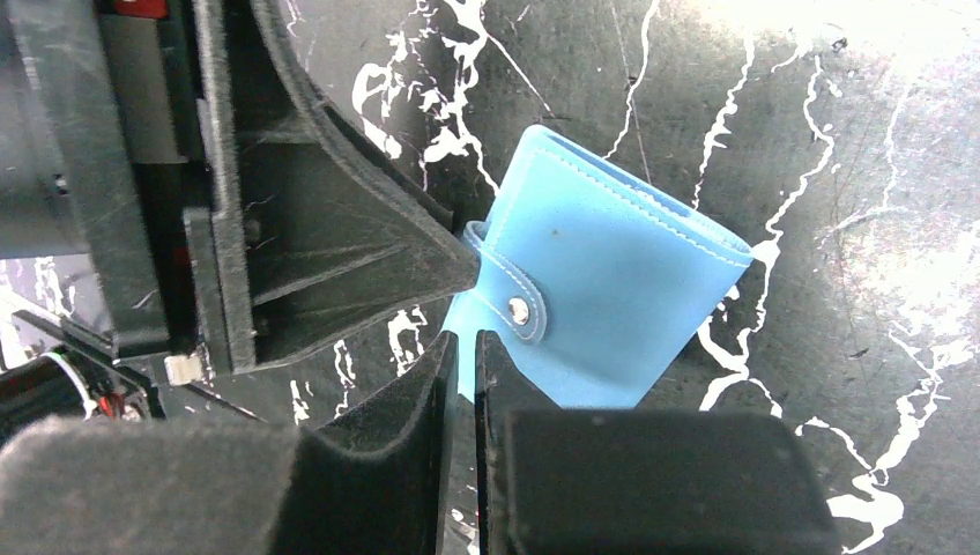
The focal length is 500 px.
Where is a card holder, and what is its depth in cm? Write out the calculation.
Location: (610, 266)
Edges: (464, 231), (671, 360)
Size in pixels = √((671 − 464)² + (360 − 231)²) = 244 px
Real size ≈ 8.0 cm
Distance from the camera = focal length × real size / size in pixels = 500 × 8.0 / 244 = 16.4 cm
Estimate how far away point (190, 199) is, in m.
0.101
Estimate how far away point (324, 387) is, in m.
0.272
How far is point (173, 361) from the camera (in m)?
0.111
